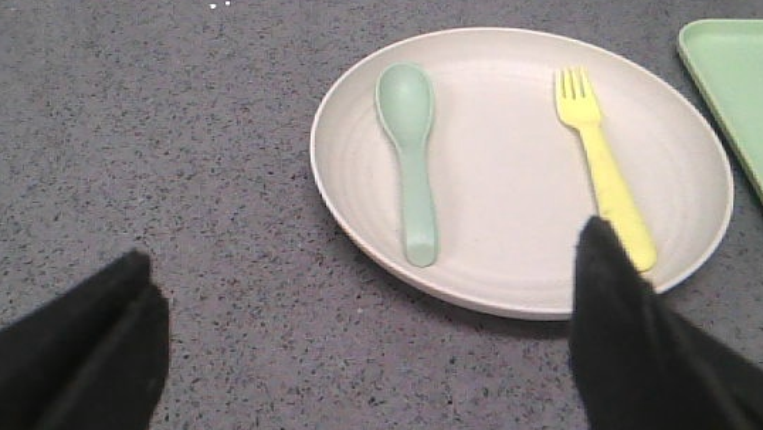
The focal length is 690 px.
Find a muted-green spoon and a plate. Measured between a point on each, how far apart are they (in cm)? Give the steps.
Muted-green spoon: pixel (404, 98), depth ≈ 42.7 cm
Plate: pixel (512, 190), depth ≈ 39.7 cm
Offset across the image ≈ 8.2 cm
Depth offset = 42.7 − 39.7 = 3.0 cm
Total distance = √(offset across the image² + depth offset²) = √(8.2² + 3.0²) = 8.7 cm
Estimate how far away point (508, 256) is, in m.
0.361
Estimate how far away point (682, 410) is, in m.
0.080
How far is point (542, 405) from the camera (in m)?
0.301
